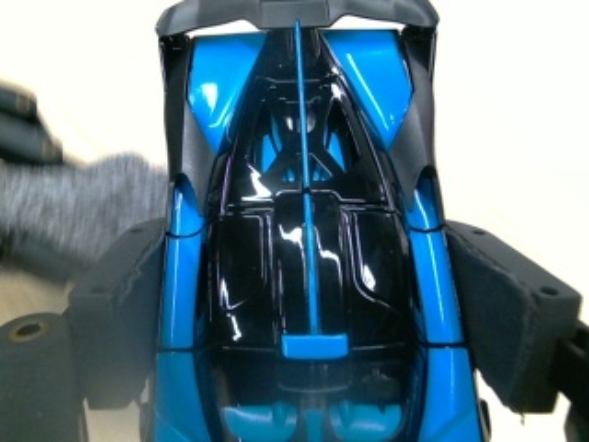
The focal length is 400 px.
Operator: Estimate the camera's range to pixel column 343, row 45. Use metres. A rough figure will do.
Robot: 0.09 metres
Operator: Between pixel column 343, row 45 and pixel column 304, row 290, how far is it, in metres? A rough figure will do.
Robot: 0.05 metres
Operator: If I'm looking through this camera, how far away is pixel column 304, row 290, in metres? A rough figure will do.
Robot: 0.08 metres
Operator: Not the pixel distance, the real one: how far is pixel column 35, row 234 from pixel column 573, row 395, in metres? A rough figure will do.
Robot: 0.15 metres
Operator: depth from camera for pixel column 571, row 231
Use metres. A rough figure will do.
Robot: 0.24 metres
